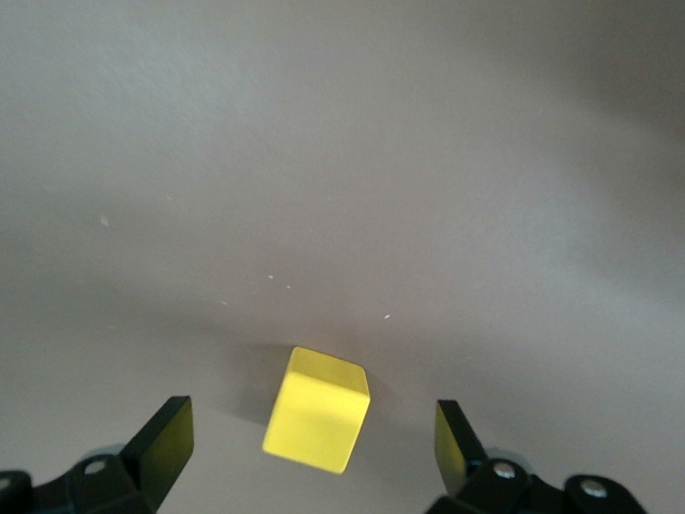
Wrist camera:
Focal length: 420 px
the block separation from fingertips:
7 cm
